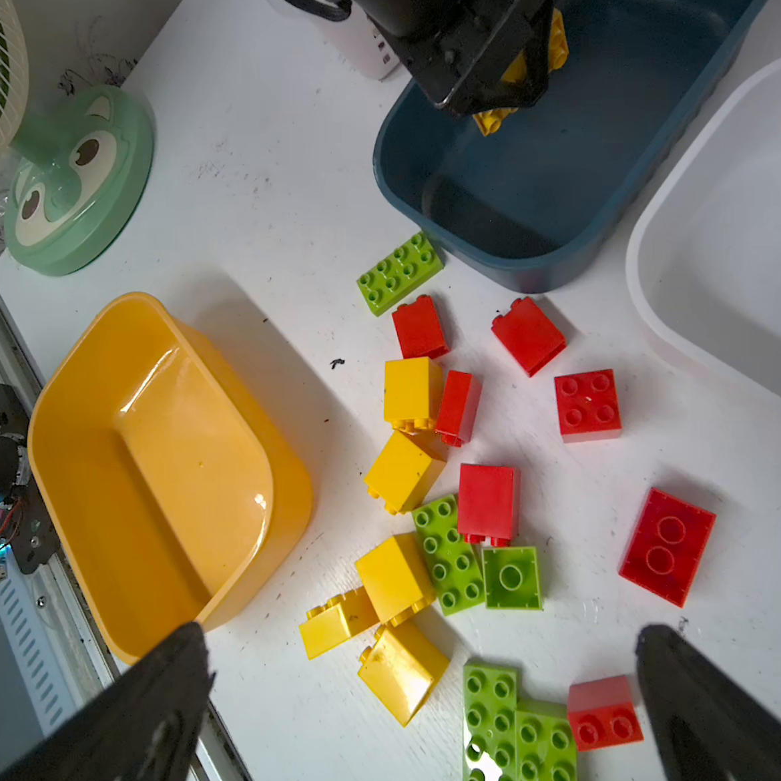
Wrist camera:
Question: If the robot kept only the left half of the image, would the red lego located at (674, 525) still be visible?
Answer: No

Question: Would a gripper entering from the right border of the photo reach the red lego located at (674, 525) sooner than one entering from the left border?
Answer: Yes

